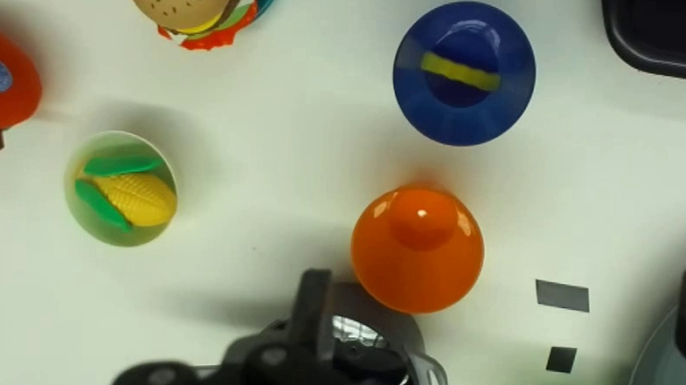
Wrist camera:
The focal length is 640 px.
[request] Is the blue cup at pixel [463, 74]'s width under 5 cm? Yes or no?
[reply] No.
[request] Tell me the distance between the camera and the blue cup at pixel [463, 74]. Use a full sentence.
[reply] Seen from the camera, the blue cup at pixel [463, 74] lies at a depth of 41.0 cm.
